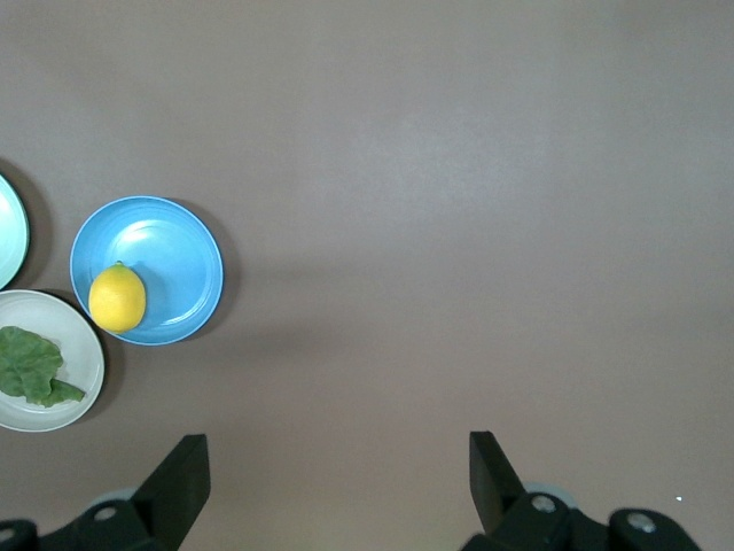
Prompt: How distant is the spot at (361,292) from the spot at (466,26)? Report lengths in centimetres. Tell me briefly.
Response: roughly 37.6 cm

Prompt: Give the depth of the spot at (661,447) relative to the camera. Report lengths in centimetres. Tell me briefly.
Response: Estimated at 66.2 cm.

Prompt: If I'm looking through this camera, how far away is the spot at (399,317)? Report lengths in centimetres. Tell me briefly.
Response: About 62.7 cm.

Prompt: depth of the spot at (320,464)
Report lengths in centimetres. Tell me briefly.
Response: Estimated at 65.5 cm.

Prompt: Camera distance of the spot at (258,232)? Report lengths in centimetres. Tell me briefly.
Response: Roughly 60.7 cm from the viewpoint.

